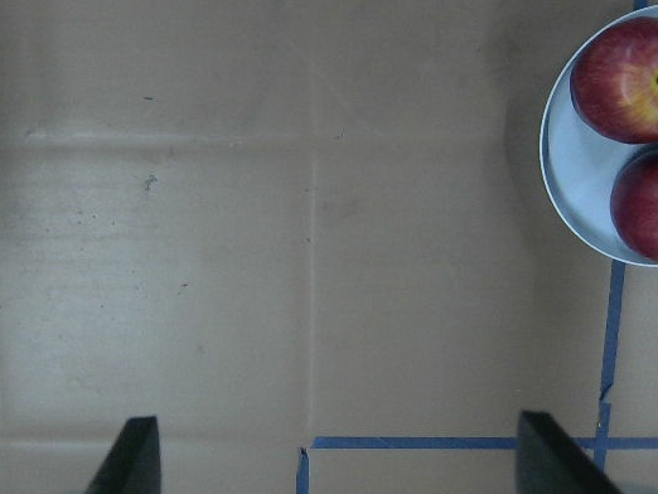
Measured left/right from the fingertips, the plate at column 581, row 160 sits 195 millimetres to the right.
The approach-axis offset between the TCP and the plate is 265 millimetres.
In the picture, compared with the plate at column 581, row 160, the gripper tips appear lower.
